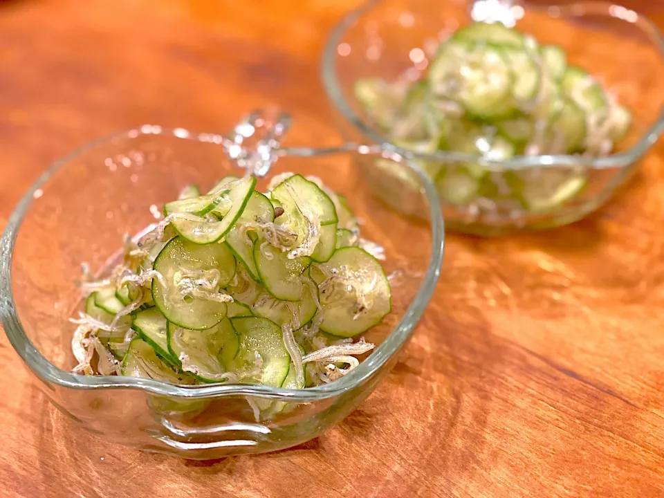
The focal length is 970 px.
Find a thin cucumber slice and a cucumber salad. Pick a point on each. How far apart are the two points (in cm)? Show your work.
Thin cucumber slice: at (193, 268), depth: about 28.0 cm
Cucumber salad: at (237, 289), depth: about 29.0 cm
Offset in the image plane: about 1.3 cm
Depth offset = 29.0 - 28.0 = 1.0 cm
Total distance = sqrt(offset in the image plane^2 + depth offset^2) = sqrt(1.3^2 + 1.0^2) = 1.6 cm
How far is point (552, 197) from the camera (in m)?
0.377
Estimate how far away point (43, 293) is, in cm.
32.1
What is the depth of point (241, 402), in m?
0.279
